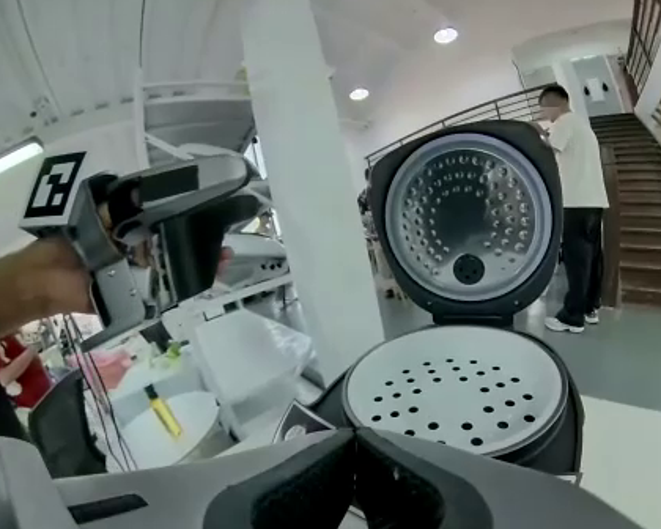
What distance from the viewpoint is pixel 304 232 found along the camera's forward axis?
85.3 cm

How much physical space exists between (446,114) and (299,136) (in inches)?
263.30

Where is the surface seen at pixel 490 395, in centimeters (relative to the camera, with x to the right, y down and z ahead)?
(18.0, 14.2, 20.3)

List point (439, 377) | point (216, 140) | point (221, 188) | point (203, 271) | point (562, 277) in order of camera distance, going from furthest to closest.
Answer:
point (562, 277), point (216, 140), point (439, 377), point (203, 271), point (221, 188)

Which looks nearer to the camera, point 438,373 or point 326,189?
point 438,373

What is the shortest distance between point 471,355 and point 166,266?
38.6 cm

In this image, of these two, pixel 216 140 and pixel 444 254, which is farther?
pixel 216 140

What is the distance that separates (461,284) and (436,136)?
0.699 feet

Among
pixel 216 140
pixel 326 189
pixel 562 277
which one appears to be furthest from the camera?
pixel 562 277

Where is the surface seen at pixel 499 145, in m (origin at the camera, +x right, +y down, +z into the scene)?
(0.199, -0.156, 0.243)

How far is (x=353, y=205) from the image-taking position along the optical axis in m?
0.922

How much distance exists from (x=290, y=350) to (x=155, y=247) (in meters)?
1.126

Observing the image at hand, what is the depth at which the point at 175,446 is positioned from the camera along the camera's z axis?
56.3cm

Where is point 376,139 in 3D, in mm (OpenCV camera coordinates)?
(1360, -3946, 7152)

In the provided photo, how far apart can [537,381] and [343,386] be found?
0.727 ft

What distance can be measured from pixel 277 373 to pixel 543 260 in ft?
3.394

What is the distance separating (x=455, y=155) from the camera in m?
0.286

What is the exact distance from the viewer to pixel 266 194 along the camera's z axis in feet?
3.349

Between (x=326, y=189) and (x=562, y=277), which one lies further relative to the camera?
(x=562, y=277)

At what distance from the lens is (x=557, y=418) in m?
0.105

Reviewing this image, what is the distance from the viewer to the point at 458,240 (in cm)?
32.0

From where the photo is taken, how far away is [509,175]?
0.251m

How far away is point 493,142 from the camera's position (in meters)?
0.247
